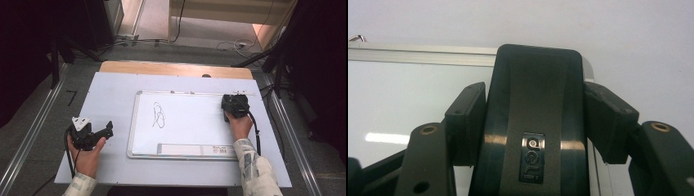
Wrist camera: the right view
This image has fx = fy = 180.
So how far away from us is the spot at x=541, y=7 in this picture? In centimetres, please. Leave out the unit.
18.9
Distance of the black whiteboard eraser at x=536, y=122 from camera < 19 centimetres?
yep
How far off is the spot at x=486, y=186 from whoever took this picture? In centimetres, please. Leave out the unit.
6.8
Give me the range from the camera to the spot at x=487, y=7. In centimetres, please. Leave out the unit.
18.6
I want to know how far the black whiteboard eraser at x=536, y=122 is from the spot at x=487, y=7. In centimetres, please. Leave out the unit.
15.5
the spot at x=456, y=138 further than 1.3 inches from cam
yep
